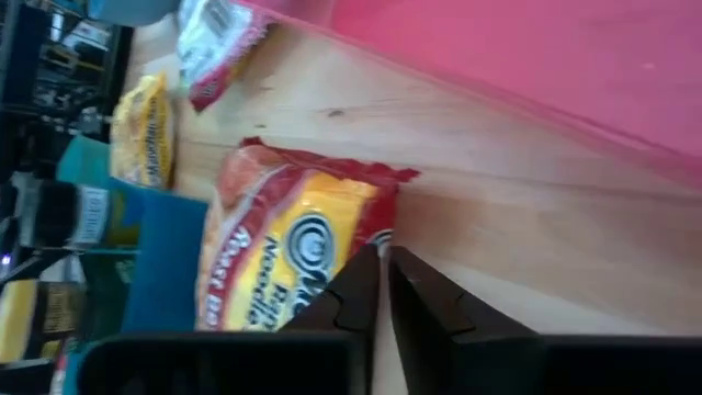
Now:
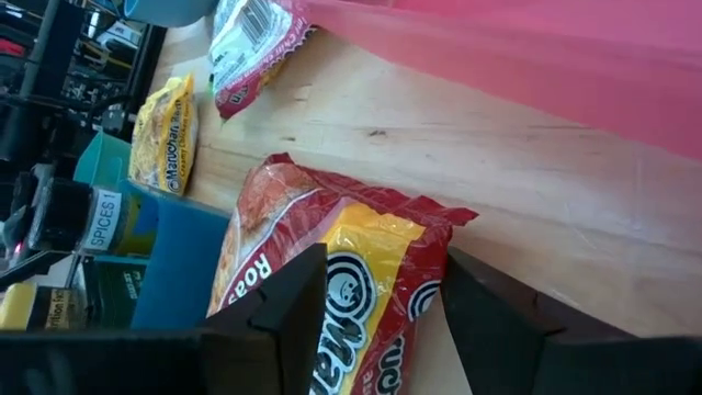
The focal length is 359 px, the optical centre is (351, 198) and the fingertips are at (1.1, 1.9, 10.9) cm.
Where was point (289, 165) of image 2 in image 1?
[260, 146]
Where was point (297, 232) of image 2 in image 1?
[271, 202]
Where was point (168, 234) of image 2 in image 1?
[153, 224]
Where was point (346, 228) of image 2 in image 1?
[312, 195]
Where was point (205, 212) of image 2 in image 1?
[186, 199]
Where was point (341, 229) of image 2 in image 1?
[308, 196]
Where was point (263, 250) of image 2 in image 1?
[243, 223]
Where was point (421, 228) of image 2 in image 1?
[374, 188]
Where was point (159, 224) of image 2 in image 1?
[144, 215]
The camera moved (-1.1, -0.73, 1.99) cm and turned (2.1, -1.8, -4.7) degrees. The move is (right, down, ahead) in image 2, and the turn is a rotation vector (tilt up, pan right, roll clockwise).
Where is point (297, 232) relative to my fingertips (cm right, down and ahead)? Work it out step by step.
In image 1: (271, 202)
Lens distortion: small
With the camera's turn undone = (271, 202) rotated by (-2.1, 1.8, 4.7) degrees = (282, 209)
Parallax in y = 209 − 232 = -23 px
Pixels from centre = 209 − 198 = 11 px
Depth = (focal length × move down − pixels from centre × move ahead) / parallax = (359 × (-0.73) − 11 × 1.99) / (-23) = (-262.07 − 21.89) / (-23) = -283.96 / (-23) = 12.3 cm
Right of the camera = (x − centre x) × depth / focal length = (297 − 351) × 12.3 / 359 = -1.9 cm
Down from the camera = (y − centre y) × depth / focal length = (232 − 198) × 12.3 / 359 = 1.2 cm
From the fingertips = (right, down, depth) − fingertips = (-1.9, 1.2, 12.3) − (1.1, 1.9, 10.9) = (-3.0, -0.7, 1.4) cm
Would the fingertips close on that exact spot? no
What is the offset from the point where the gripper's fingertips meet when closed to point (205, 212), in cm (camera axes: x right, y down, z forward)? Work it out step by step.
In image 1: (186, 199)
Lens distortion: small
With the camera's turn undone = (186, 199) rotated by (-2.1, 1.8, 4.7) degrees = (199, 199)
Parallax in y = 199 − 212 = -13 px
Pixels from centre = 199 − 198 = 1 px
Depth = (focal length × move down − pixels from centre × move ahead) / parallax = (359 × (-0.73) − 1 × 1.99) / (-13) = (-262.07 − 1.99) / (-13) = -264.06 / (-13) = 20.3 cm
Right of the camera = (x − centre x) × depth / focal length = (205 − 351) × 20.3 / 359 = -8.3 cm
Down from the camera = (y − centre y) × depth / focal length = (212 − 198) × 20.3 / 359 = 0.8 cm
From the fingertips = (right, down, depth) − fingertips = (-8.3, 0.8, 20.3) − (1.1, 1.9, 10.9) = (-9.4, -1.1, 9.4) cm
Would the fingertips close on that exact spot? no
